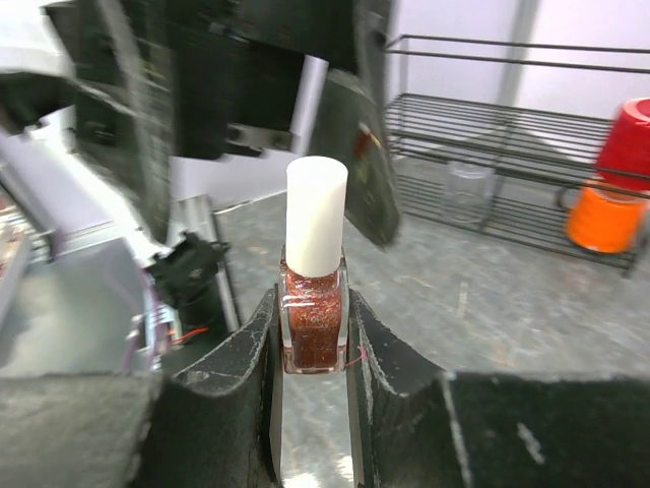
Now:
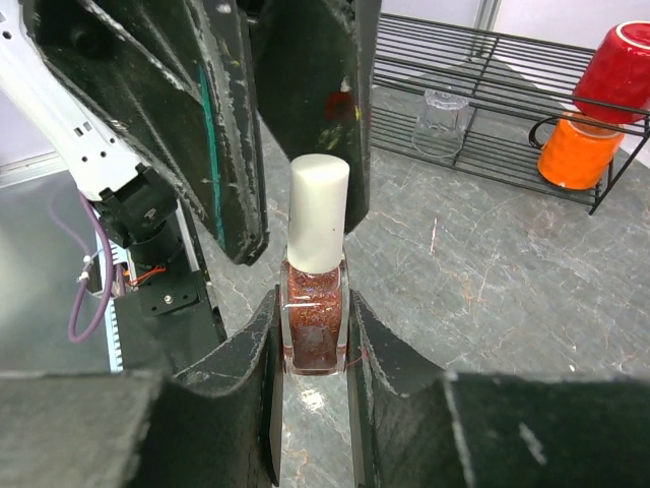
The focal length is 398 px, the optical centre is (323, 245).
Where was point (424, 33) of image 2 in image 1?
[448, 110]
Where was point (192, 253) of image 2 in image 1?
[230, 314]
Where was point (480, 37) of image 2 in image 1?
[502, 112]
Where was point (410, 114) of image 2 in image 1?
[438, 182]
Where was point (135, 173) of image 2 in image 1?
[183, 238]
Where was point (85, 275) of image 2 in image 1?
[134, 333]
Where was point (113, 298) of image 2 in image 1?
[159, 356]
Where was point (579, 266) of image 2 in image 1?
[615, 331]
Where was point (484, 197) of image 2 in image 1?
[513, 261]
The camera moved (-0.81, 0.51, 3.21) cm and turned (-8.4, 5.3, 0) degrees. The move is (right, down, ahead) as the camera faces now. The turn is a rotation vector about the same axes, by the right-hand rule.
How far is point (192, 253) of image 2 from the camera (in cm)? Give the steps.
Match in image 1: (230, 314)
Lens distortion: small
With the camera's turn undone = (230, 314) rotated by (8.4, -5.3, 0) degrees = (192, 256)
Disparity in y = 256 - 253 = 3 px, too small to triangulate
Estimated depth ≈ 55.6 cm
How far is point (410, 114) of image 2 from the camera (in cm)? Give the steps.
Match in image 1: (438, 182)
Lens distortion: small
With the camera's turn undone = (438, 182) rotated by (8.4, -5.3, 0) degrees = (402, 122)
Disparity in x = 402 - 410 = -8 px, too small to triangulate
Estimated depth ≈ 73.1 cm
